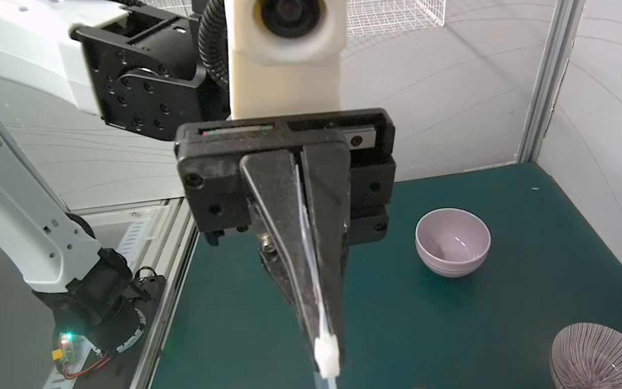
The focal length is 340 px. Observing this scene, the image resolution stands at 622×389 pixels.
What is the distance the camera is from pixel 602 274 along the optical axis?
495mm

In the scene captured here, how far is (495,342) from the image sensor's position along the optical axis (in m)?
0.443

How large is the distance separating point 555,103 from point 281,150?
747mm

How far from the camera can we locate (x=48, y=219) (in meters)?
0.398

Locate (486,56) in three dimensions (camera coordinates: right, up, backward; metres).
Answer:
(0.336, 0.244, -0.625)

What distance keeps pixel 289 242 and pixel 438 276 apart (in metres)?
0.491

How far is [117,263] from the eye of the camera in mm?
474

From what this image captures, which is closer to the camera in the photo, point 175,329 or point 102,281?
point 102,281

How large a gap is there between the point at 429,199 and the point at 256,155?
61.9 cm

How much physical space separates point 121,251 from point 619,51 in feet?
3.010

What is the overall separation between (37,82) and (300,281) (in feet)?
0.830

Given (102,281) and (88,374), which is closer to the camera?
(102,281)

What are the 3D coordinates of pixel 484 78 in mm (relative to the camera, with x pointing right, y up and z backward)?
(346, 212, -648)

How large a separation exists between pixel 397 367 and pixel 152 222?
55.7 cm

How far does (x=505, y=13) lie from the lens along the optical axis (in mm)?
588

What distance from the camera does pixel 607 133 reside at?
52.6 centimetres

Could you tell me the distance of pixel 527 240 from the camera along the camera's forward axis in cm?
57.1

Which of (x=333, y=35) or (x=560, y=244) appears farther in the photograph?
(x=560, y=244)

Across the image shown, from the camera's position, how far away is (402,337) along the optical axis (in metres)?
0.472

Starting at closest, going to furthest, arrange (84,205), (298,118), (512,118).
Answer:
1. (298,118)
2. (512,118)
3. (84,205)

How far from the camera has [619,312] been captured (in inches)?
17.45

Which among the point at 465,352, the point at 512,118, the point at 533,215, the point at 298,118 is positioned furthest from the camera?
the point at 512,118

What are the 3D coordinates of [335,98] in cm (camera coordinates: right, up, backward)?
(1.3, 4.1, -15.9)
